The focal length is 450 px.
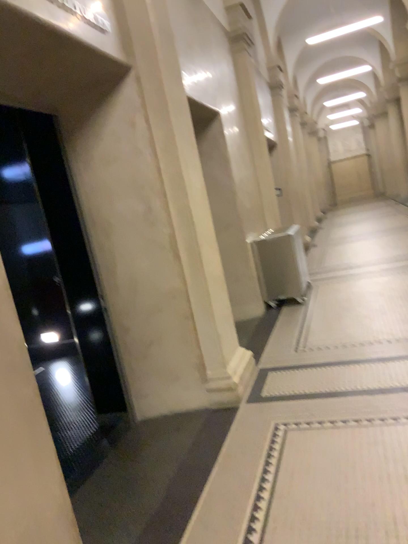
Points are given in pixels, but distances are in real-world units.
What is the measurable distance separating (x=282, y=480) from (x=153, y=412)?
147cm

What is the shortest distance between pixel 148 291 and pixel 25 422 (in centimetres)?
191

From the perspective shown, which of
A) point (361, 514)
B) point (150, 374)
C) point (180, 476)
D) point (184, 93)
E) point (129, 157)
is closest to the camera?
point (361, 514)

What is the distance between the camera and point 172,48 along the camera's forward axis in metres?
3.74

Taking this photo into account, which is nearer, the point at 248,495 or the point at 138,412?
the point at 248,495

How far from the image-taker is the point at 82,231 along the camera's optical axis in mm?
3539

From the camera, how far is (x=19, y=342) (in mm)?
1814

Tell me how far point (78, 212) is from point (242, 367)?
188 cm

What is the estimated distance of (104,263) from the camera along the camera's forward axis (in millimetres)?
3582

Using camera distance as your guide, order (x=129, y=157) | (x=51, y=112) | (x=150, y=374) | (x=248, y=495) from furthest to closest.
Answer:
1. (x=150, y=374)
2. (x=129, y=157)
3. (x=51, y=112)
4. (x=248, y=495)

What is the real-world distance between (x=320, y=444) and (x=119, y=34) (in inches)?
122

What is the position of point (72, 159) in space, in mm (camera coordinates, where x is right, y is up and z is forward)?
(-1005, 820, 3463)

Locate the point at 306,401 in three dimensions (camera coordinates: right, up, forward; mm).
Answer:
(785, -1033, 3432)

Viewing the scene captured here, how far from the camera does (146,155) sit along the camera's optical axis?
3.47 meters

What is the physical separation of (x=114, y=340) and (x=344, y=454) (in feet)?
6.32

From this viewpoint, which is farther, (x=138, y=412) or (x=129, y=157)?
(x=138, y=412)

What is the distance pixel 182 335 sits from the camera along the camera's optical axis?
12.0 ft

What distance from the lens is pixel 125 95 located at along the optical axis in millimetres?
3406

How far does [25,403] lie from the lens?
1775 mm

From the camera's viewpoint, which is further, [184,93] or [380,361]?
[184,93]

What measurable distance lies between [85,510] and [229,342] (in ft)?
5.63

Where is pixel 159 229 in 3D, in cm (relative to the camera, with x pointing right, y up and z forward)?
(-34, 29, 355)

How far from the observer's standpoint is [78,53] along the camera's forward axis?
9.07 ft
